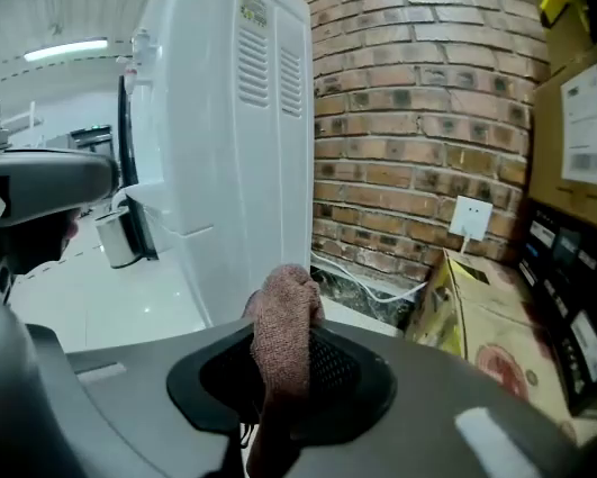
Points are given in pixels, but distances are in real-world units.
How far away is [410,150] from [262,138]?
340 mm

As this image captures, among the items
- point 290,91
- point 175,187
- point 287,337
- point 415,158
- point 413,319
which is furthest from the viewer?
point 413,319

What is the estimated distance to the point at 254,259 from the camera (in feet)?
0.880

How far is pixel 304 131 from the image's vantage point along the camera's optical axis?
11.08 inches

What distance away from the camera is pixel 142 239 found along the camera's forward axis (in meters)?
0.766

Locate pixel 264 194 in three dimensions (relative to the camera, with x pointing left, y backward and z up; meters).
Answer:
(0.050, -0.247, 0.068)

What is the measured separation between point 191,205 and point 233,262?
0.103 m

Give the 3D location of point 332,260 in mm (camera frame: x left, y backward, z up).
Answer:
(-116, -577, -73)

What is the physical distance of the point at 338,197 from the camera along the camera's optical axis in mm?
486

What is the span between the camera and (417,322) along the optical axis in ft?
1.138

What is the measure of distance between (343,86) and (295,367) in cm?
55.2

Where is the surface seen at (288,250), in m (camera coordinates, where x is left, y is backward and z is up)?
(0.020, -0.341, -0.023)

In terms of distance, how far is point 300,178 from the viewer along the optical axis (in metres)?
0.310

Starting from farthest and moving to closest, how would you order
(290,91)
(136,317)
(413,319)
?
(136,317)
(413,319)
(290,91)

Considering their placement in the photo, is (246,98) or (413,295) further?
(413,295)

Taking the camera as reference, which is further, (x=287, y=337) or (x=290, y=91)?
(x=290, y=91)

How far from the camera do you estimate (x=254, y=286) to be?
0.286 metres

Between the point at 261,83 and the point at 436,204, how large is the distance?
0.428 metres

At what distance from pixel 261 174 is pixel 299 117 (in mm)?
139

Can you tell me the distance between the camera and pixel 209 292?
8.29 inches

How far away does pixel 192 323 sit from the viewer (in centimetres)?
48.8

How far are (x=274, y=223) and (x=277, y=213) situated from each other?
18mm

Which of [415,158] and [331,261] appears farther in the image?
[331,261]
